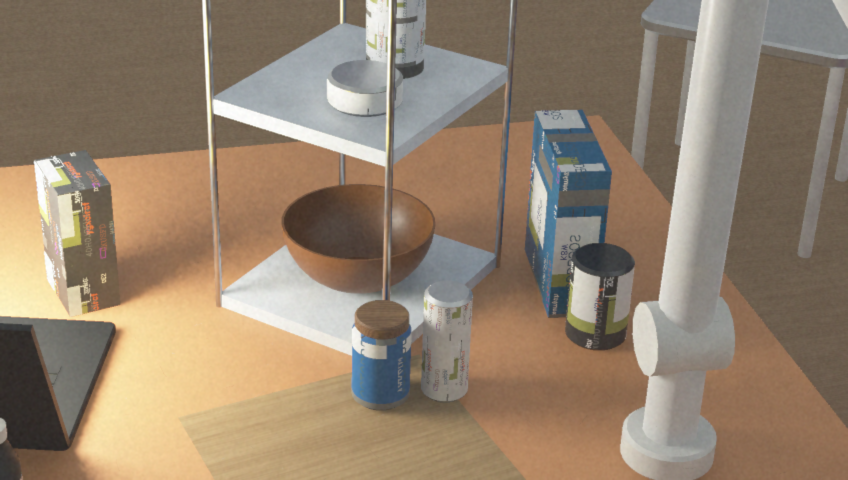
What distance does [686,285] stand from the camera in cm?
153.4

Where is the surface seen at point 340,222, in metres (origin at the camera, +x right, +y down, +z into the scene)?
(-0.107, -0.022, 1.989)

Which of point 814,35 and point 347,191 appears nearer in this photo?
point 347,191

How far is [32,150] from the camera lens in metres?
3.56

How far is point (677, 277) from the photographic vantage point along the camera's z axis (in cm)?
153.6

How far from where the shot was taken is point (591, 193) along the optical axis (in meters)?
1.82

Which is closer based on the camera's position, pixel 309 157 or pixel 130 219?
pixel 130 219

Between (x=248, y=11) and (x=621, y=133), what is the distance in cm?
118.6

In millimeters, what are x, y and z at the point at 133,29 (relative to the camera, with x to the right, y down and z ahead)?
(-781, -566, 4182)

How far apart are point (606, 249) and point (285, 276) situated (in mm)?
402

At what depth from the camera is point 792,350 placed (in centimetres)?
295.6

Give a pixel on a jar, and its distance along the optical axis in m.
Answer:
(381, 355), 1.687 m

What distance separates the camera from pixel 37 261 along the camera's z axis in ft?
6.50

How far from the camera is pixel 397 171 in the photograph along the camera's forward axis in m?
2.22

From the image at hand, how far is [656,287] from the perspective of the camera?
197.4 cm

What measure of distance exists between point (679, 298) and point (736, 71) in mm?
253

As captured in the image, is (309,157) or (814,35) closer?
(309,157)

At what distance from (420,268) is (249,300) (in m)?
0.22

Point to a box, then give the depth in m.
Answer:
(563,200), 1.821 m
